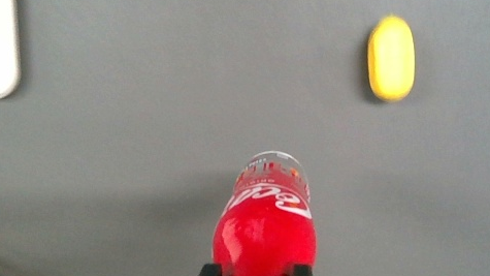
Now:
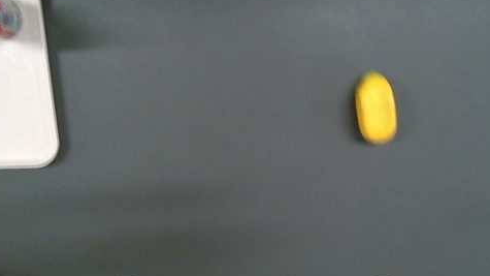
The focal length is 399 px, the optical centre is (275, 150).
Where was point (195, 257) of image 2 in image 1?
[171, 221]
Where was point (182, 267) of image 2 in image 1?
[155, 231]
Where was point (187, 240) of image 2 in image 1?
[163, 200]
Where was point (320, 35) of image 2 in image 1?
out of view
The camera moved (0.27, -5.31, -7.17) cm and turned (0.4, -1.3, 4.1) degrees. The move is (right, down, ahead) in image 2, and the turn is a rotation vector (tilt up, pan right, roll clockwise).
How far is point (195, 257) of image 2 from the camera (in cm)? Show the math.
Same point in image 1: (171, 221)
Lens distortion: small
With the camera's turn undone = (171, 221) rotated by (-0.4, 1.3, -4.1) degrees = (186, 230)
Disparity in y = 230 - 257 = -27 px
Pixels from centre = 230 - 150 = 80 px
Depth = (focal length · move down - pixels from centre · move ahead) / disparity = (399 · (-5.31) - 80 · (-7.17)) / (-27) = (-2118.69 - (-573.6)) / (-27) = -1545.09 / (-27) = 57.2 cm
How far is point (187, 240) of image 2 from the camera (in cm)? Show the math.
Same point in image 1: (163, 200)
Lens distortion: small
With the camera's turn undone = (163, 200) rotated by (-0.4, 1.3, -4.1) degrees = (177, 210)
Disparity in y = 210 - 240 = -30 px
Pixels from centre = 210 - 150 = 60 px
Depth = (focal length · move down - pixels from centre · move ahead) / disparity = (399 · (-5.31) - 60 · (-7.17)) / (-30) = (-2118.69 - (-430.2)) / (-30) = -1688.49 / (-30) = 56.3 cm
